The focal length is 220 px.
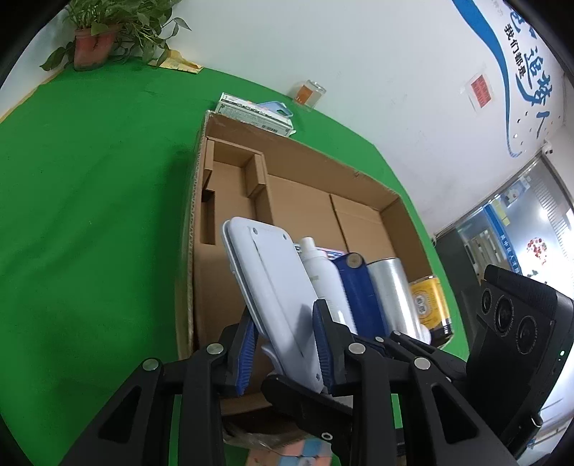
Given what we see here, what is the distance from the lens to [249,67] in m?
0.588

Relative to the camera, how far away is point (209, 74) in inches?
20.74

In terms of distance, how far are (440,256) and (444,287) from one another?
2262 mm

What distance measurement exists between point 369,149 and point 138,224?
3.292 ft

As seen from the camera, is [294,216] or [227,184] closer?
[227,184]

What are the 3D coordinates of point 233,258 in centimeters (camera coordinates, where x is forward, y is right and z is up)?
(11.9, -2.9, -0.6)

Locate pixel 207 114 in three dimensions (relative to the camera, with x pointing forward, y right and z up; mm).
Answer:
(255, -113, 190)

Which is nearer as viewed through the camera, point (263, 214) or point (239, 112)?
point (263, 214)

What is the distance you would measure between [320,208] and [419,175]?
1346 mm

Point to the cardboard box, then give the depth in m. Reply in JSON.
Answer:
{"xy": [359, 179], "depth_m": 0.431}

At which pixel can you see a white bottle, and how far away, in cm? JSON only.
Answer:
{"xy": [323, 276], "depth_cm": 22.7}

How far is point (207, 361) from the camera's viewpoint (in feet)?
0.233

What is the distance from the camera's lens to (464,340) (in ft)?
1.933

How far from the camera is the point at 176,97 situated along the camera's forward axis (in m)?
0.383

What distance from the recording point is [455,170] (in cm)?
129.8

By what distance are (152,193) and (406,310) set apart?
384mm

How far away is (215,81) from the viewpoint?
51.4cm

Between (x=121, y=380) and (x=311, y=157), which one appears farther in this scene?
(x=311, y=157)

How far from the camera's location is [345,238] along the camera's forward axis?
1.327ft
